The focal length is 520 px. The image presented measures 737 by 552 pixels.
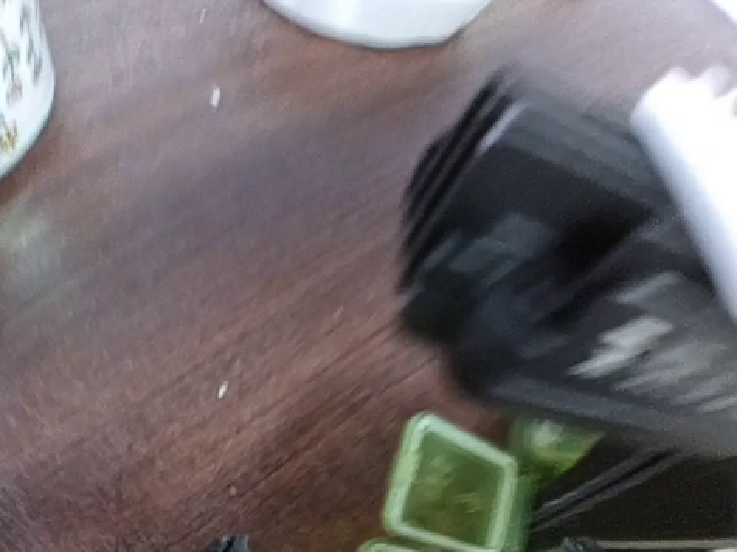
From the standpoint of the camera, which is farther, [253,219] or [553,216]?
[253,219]

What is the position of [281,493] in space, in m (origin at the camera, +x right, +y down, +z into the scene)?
(-0.024, 0.060, 0.134)

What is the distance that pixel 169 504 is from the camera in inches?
4.93

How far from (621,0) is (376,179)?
0.29 metres

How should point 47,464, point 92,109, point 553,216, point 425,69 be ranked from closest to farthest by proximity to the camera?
point 553,216
point 47,464
point 92,109
point 425,69

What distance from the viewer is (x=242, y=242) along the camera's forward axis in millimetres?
165

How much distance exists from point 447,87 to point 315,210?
0.306ft

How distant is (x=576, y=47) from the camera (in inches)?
10.67

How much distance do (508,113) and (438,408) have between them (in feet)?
0.42

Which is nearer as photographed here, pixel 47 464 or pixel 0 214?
pixel 47 464

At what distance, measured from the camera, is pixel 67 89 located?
177 mm

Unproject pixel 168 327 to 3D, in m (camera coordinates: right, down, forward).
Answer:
(-0.060, 0.015, 0.147)

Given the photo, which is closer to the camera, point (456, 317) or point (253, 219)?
point (456, 317)

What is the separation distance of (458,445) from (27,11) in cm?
17.9

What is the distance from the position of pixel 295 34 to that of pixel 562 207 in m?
0.21

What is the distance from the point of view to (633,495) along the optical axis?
0.10 metres

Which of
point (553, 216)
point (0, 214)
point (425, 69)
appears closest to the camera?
point (553, 216)

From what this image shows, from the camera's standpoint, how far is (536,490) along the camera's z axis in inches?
4.93

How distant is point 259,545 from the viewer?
12.6cm

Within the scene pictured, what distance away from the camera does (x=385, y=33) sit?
212 millimetres

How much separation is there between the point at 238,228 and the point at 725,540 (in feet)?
0.52

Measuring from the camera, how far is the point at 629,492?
9.7 cm

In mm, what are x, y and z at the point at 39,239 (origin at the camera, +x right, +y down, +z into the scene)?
(-108, -13, 149)
